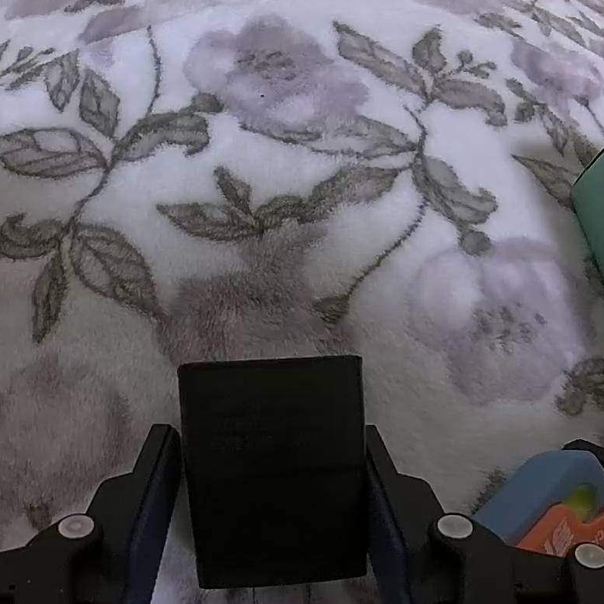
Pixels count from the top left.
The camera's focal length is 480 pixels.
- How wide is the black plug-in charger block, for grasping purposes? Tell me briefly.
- Somewhere near 3.9 cm.
